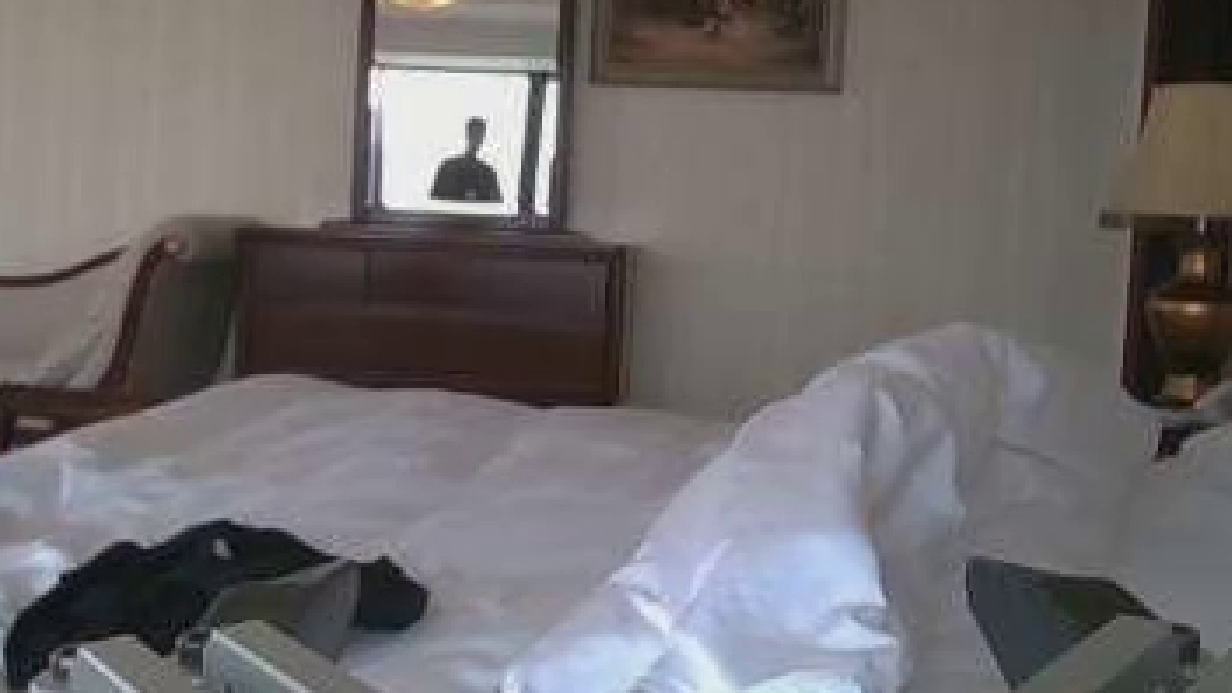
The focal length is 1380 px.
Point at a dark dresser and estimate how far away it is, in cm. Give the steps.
Position in the image: (509, 316)
Edge pixels: (240, 305), (625, 322)
Size in pixels = sqrt((625 - 240)^2 + (322 - 305)^2) = 385 px
Physical size: about 112.6 cm
Distance from the camera = focal length * physical size / size in pixels = 1380 * 112.6 / 385 = 403.6 cm
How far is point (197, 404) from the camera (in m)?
2.15
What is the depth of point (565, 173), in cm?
438.0
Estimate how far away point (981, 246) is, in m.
4.30
